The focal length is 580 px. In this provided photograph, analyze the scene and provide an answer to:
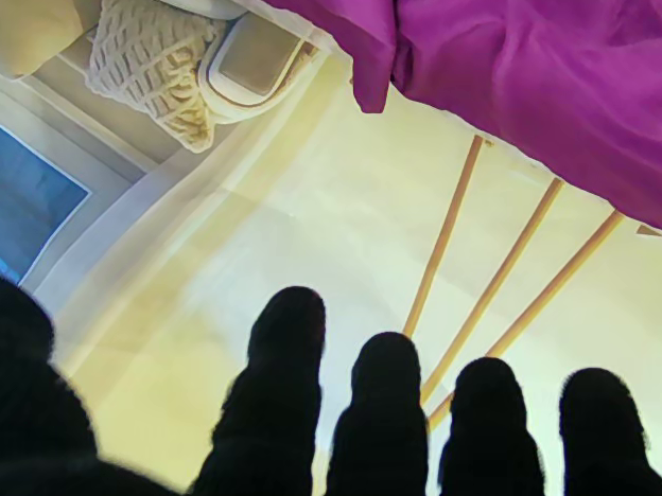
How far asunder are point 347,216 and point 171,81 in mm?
314

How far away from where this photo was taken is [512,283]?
587 millimetres

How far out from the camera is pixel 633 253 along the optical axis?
1.772 feet

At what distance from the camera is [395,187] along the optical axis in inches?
26.08

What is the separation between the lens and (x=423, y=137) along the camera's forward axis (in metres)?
0.659

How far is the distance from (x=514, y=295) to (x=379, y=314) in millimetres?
147

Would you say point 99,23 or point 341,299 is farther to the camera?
point 99,23

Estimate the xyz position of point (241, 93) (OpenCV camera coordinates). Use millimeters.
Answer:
(-111, -192, 744)

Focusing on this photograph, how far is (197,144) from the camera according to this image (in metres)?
0.749

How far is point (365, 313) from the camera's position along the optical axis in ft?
2.130

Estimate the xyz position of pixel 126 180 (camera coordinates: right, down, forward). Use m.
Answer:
(-0.251, -0.082, 0.728)

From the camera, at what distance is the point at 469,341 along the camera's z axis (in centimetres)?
59.7

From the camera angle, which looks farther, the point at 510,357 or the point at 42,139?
the point at 42,139

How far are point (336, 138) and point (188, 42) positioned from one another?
243 millimetres

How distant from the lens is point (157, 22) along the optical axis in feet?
2.587

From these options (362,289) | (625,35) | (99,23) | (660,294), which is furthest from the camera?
(99,23)

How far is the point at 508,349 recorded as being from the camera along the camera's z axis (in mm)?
576

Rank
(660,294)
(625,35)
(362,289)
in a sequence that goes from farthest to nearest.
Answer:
1. (362,289)
2. (660,294)
3. (625,35)

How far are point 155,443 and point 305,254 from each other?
0.907ft

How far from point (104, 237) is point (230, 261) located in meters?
0.153

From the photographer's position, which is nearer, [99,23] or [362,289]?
[362,289]

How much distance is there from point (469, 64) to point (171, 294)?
46.1 centimetres

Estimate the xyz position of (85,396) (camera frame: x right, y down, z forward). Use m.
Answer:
(-0.285, 0.173, 0.666)
